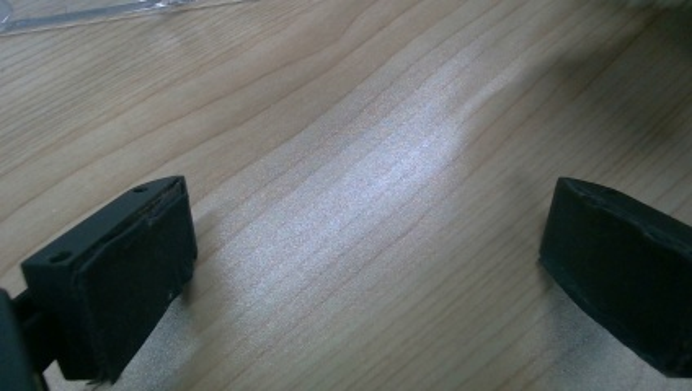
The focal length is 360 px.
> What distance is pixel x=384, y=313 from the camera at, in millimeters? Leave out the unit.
92
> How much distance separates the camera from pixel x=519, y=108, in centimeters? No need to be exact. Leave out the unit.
12
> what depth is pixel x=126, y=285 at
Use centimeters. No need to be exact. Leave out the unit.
6
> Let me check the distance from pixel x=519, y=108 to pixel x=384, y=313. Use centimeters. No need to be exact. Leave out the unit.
8
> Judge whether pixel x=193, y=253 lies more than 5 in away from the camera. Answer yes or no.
No.
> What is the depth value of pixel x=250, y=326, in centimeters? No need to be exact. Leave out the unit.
9
